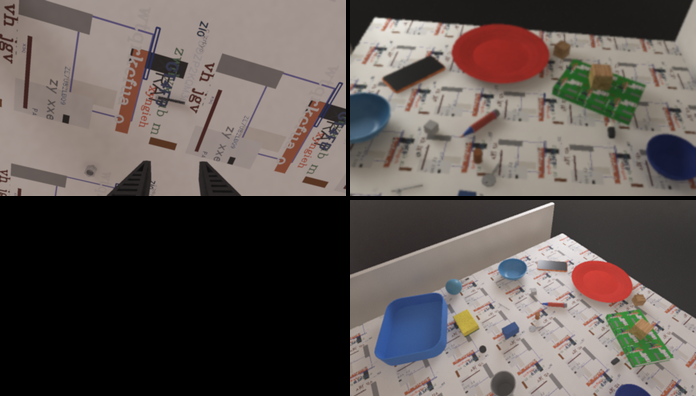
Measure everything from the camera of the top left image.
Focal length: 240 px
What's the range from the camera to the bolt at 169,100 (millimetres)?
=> It's about 198 millimetres away.
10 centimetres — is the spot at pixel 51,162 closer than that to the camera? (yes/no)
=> no
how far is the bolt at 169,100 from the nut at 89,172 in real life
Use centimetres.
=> ~10.6 centimetres
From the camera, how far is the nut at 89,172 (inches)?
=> 9.0 inches or so.
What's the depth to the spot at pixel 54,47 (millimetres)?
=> The depth is 185 millimetres.
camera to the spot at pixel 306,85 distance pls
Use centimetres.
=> Maybe 19.6 centimetres.
